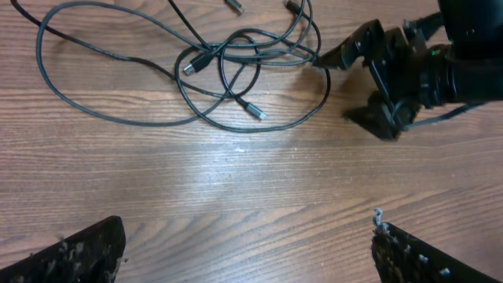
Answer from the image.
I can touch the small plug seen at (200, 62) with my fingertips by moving 6.9 centimetres to the left, 1.8 centimetres up and 27.8 centimetres forward.
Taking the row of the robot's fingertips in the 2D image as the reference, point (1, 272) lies below it.
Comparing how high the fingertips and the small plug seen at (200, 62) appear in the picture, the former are lower.
